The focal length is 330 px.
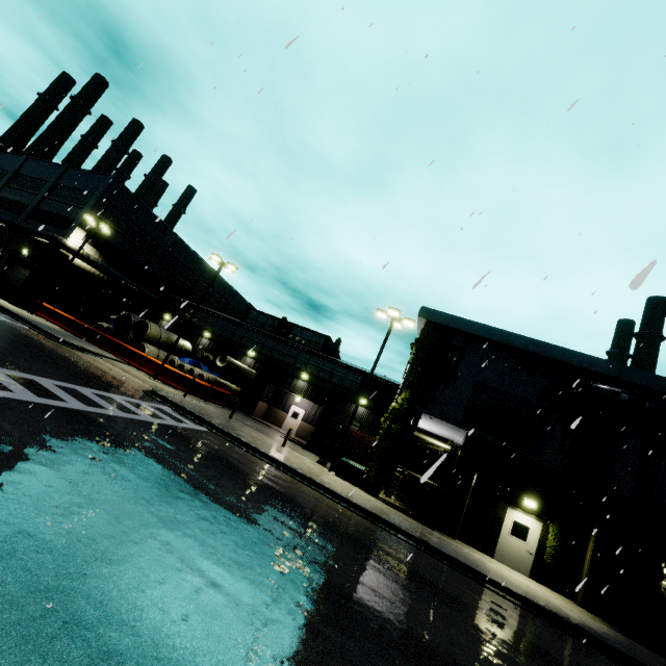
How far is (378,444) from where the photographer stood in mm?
17891

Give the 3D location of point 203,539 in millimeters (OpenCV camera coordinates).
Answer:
(-2225, 3547, 5719)

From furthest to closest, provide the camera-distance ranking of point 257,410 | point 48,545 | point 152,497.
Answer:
point 257,410 > point 152,497 > point 48,545

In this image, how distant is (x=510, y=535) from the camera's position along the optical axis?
15.6m

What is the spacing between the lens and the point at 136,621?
3.48m

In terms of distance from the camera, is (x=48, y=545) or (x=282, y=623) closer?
(x=48, y=545)

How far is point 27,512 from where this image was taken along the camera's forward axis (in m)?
4.34

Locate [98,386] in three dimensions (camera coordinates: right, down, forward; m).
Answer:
(-9.67, 2.21, 13.72)

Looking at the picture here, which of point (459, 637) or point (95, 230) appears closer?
point (459, 637)

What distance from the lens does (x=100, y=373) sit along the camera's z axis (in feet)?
56.0

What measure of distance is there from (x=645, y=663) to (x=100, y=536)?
50.0 feet

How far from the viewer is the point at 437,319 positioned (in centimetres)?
1897

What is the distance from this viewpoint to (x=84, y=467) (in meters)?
6.27

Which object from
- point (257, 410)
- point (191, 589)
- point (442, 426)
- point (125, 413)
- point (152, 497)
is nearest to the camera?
point (191, 589)

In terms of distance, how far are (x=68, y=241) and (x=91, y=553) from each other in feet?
116

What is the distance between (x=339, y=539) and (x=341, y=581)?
2.48m

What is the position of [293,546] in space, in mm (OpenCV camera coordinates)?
(-839, 4598, 7160)

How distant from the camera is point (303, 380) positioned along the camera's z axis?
3062 cm

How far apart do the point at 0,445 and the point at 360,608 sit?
6810 millimetres

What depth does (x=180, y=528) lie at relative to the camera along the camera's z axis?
574 cm

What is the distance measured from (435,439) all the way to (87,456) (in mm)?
27539

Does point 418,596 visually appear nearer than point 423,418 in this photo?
Yes

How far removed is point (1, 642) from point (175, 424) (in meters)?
11.5
